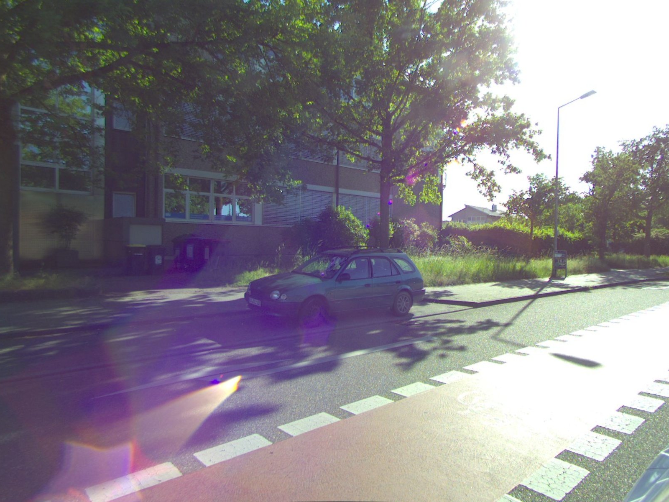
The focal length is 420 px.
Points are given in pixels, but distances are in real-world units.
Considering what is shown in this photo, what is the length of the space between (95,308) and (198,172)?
497 inches

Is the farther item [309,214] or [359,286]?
[309,214]

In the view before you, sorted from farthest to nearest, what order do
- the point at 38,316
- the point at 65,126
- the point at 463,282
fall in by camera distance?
the point at 463,282 > the point at 38,316 > the point at 65,126

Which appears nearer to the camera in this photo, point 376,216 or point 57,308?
point 57,308

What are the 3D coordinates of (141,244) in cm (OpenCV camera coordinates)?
(-670, -24, 1454)

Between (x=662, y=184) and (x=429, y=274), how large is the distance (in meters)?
32.9

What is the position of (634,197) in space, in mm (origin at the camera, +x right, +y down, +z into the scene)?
(22915, -3938, 31323)

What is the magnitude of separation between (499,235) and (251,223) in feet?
54.6

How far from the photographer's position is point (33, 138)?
1312 centimetres

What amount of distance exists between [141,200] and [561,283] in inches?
707

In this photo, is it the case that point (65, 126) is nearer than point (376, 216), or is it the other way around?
point (65, 126)

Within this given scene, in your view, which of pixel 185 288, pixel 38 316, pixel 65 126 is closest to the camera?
pixel 65 126

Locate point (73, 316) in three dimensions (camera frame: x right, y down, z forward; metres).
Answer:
(-4.65, 1.13, 7.51)

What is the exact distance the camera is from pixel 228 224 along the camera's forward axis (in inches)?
822

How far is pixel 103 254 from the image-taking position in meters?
17.3

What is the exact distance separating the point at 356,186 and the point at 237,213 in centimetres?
774

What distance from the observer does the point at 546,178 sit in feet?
78.9

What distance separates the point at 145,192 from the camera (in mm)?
18800

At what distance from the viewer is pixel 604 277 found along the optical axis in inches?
772

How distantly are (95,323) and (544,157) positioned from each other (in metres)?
16.7

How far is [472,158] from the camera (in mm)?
18331

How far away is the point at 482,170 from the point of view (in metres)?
18.3

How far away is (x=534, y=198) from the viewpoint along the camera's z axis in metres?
23.2
